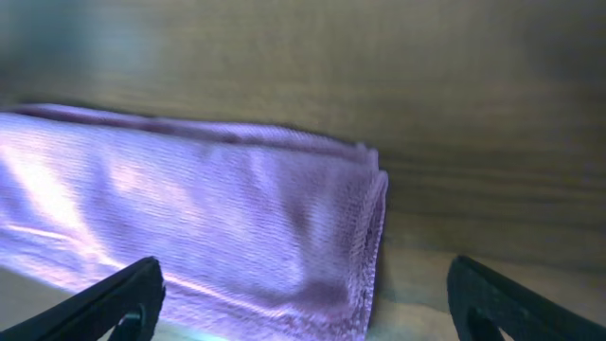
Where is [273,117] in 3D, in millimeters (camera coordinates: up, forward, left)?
(30, 178, 16)

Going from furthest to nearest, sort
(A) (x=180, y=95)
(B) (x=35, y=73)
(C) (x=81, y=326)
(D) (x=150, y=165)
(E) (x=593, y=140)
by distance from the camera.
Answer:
(B) (x=35, y=73) → (A) (x=180, y=95) → (D) (x=150, y=165) → (E) (x=593, y=140) → (C) (x=81, y=326)

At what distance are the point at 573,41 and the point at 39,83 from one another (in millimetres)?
353

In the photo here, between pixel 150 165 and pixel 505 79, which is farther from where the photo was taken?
pixel 150 165

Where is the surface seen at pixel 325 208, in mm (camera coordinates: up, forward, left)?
(-19, 148, -12)

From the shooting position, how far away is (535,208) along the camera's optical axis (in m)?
0.13

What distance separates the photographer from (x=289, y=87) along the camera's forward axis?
17.9cm

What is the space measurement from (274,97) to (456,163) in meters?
0.10

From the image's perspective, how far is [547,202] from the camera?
0.432 ft

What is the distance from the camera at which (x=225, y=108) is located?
0.621ft

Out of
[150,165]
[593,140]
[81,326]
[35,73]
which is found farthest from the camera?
[35,73]

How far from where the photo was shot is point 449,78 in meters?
0.15

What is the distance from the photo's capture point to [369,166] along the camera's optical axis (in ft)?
0.50

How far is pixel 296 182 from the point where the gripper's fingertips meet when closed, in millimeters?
64

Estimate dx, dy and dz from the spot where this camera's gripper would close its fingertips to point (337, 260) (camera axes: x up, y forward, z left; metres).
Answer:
(-0.008, 0.051, -0.018)

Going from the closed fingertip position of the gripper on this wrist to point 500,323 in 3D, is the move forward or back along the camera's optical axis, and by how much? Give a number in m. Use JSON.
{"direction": "back", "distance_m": 0.024}

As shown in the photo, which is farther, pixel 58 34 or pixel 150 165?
pixel 58 34

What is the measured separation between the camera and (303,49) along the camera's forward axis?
0.594 ft

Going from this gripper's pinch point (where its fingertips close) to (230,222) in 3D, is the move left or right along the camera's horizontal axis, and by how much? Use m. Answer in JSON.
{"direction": "left", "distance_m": 0.036}

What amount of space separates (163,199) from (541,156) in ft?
0.61

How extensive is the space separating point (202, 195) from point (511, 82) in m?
0.16

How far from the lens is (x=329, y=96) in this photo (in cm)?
17.1

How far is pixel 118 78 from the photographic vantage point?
221mm

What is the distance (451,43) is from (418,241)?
10.2 centimetres

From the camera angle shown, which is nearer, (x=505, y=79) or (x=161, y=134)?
(x=505, y=79)

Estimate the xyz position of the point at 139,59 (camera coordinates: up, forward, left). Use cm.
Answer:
(7.9, 21.9, 11.5)

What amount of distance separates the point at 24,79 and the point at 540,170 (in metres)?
0.36
